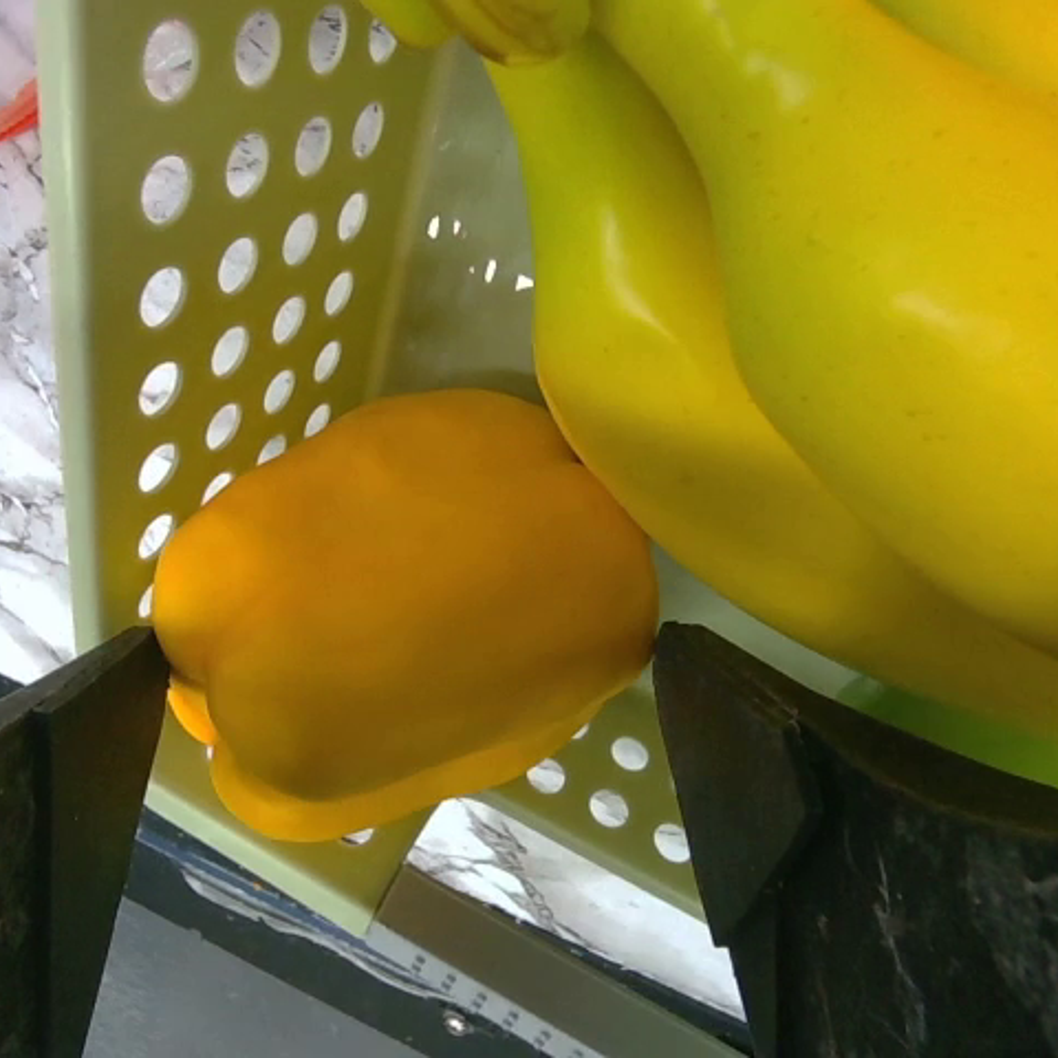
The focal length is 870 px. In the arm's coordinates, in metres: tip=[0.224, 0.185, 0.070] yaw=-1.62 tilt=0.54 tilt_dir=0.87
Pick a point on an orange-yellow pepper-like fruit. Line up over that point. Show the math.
Orange-yellow pepper-like fruit: at (406, 607)
Spot straight below the gripper: (411, 639)
Error right in the image ≈ 0.008 m
Error up in the image ≈ 0.020 m
Image right, in the arm's axes = (cos(yaw), sin(yaw)) = (cos(-1.62), sin(-1.62)) = (-0.049, -0.999)
Image up, in the arm's axes = (-sin(yaw), cos(yaw)) = (0.999, -0.049)
Move = error right × image right + error up × image up = 0.008 × (-0.049, -0.999) + 0.020 × (0.999, -0.049) = (0.020, -0.009) m
New position = tip + move = (0.224, 0.185) + (0.020, -0.009) = (0.244, 0.176) m
Length of the move = √(0.020² + (-0.009)²) = 0.022 m
Lined up already (within 0.02 m)? 0.022 ≥ 0.02, so no
